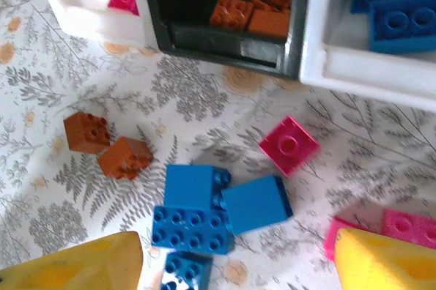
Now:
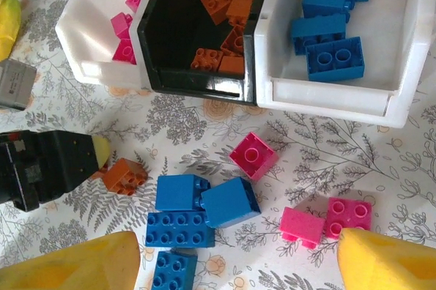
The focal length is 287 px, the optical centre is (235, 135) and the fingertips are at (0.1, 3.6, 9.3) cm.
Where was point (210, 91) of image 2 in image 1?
[236, 57]
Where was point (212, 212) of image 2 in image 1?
[236, 217]
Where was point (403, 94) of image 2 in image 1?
out of view
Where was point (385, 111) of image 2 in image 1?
out of view
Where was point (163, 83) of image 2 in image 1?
[174, 43]
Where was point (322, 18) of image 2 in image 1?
out of view
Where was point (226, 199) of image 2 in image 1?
[254, 203]
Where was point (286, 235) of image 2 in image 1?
[325, 247]
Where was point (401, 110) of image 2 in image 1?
out of view
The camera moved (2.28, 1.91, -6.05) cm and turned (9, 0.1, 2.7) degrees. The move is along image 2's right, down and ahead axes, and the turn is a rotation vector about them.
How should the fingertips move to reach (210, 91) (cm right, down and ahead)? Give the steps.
In image 1: (236, 57)
Lens distortion: small
Without the rotation = (236, 57) rotated by (-9, -0.1, -2.7) degrees = (233, 104)
Disparity in x = 233 - 210 = 23 px
Pixels from centre = 233 - 235 = -2 px
Depth = (focal length * move right - pixels from centre * move ahead) / disparity = (287 * 2.28 - (-2) * (-6.05)) / 23 = (654.36 - 12.1) / 23 = 642.26 / 23 = 27.9 cm
Right of the camera = (x - centre x) * depth / focal length = (210 - 235) * 27.9 / 287 = -2.4 cm
Down from the camera = (y - centre y) * depth / focal length = (91 - 135) * 27.9 / 287 = -4.3 cm
From the fingertips = (right, down, depth) - fingertips = (-2.4, -4.3, 27.9) - (0.1, 3.6, 9.3) = (-2.5, -7.9, 18.6) cm
Is that point where the fingertips would close? no
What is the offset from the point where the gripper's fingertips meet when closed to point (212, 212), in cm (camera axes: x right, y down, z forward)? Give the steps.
In image 1: (236, 217)
Lens distortion: small
Without the rotation = (236, 217) rotated by (-9, -0.1, -2.7) degrees = (241, 268)
Disparity in y = 268 - 212 = 56 px
Pixels from centre = 268 - 135 = 133 px
Depth = (focal length * move down - pixels from centre * move ahead) / disparity = (287 * 1.91 - 133 * (-6.05)) / 56 = (548.17 - (-804.65)) / 56 = 1352.82 / 56 = 24.2 cm
Right of the camera = (x - centre x) * depth / focal length = (212 - 235) * 24.2 / 287 = -1.9 cm
Down from the camera = (y - centre y) * depth / focal length = (212 - 135) * 24.2 / 287 = 6.5 cm
From the fingertips = (right, down, depth) - fingertips = (-1.9, 6.5, 24.2) - (0.1, 3.6, 9.3) = (-2.0, 2.9, 14.9) cm
Is that point where the fingertips would close? no
